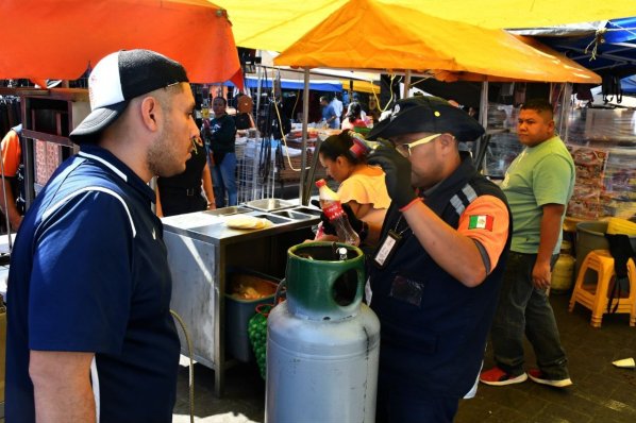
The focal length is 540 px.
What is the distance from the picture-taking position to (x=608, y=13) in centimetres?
476

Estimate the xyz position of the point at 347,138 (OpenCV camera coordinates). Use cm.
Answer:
(21, -52, 389)

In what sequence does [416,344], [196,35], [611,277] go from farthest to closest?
[611,277] > [196,35] > [416,344]

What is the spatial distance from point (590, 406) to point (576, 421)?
0.92 feet

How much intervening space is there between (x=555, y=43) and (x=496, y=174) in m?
1.79

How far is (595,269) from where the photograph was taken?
18.7 feet

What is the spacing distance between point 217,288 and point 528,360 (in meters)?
2.82

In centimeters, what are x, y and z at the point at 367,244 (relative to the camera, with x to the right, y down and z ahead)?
(33, 23, 366)

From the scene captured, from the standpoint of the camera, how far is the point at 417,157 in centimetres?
224

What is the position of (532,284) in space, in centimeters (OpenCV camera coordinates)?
(162, 55, 409)

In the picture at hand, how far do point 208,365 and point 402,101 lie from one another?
2.54 metres

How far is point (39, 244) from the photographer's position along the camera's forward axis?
4.23 feet

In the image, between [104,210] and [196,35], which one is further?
[196,35]

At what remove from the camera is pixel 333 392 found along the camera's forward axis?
2.23 m

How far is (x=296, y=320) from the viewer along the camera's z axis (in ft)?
7.50

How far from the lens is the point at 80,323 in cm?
124

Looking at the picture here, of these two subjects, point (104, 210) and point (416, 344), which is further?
point (416, 344)

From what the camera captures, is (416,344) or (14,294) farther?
(416,344)

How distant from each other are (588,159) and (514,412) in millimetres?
3915

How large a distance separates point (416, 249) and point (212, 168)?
702 centimetres

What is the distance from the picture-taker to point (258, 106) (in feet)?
29.2

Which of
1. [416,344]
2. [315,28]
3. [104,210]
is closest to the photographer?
[104,210]

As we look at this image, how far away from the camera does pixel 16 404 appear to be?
4.85 feet
